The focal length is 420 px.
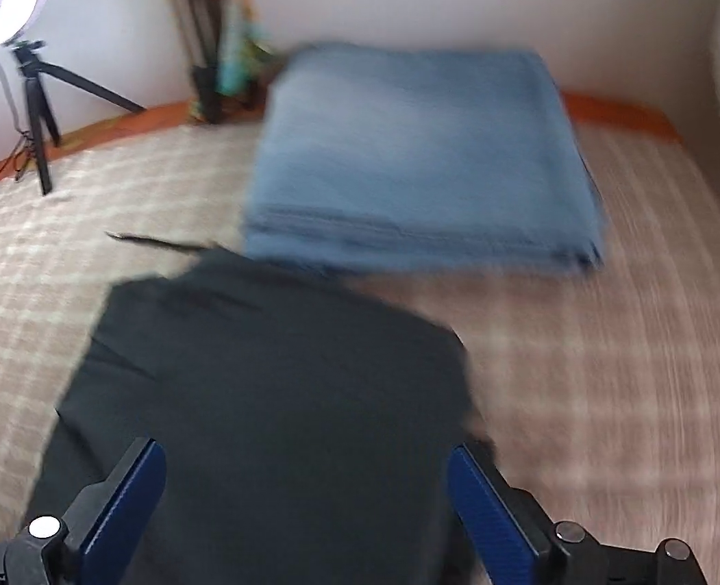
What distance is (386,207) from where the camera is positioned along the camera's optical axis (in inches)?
10.67

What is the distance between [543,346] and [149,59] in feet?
1.718

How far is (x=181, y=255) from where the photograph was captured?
311 millimetres

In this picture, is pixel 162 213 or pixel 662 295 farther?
pixel 162 213

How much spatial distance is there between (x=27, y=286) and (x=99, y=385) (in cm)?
19.7

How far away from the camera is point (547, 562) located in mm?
65

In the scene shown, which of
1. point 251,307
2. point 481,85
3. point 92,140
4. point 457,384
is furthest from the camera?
point 92,140

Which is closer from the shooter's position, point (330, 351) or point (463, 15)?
point (330, 351)

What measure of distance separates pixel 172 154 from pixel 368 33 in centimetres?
24.8

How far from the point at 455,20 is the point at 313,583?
1.599 ft

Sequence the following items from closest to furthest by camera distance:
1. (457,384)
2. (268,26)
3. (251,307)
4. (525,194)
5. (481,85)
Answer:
(457,384) < (251,307) < (525,194) < (481,85) < (268,26)

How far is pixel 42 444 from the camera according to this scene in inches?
8.82

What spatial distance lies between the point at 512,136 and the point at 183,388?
28.8cm

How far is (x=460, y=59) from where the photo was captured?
359mm

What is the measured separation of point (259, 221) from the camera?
263 mm

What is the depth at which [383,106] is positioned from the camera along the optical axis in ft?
1.078

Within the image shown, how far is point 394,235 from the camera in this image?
0.260 metres

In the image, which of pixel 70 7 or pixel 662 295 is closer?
pixel 662 295

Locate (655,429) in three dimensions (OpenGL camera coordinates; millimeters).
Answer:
(182, -76, -200)

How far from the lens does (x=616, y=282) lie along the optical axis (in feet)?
0.851

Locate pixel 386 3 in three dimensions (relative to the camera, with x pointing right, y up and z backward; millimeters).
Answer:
(39, 302, -368)

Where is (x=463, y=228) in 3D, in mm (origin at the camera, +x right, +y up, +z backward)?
(65, 40, -259)

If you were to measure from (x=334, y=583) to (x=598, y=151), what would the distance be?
1.309 feet
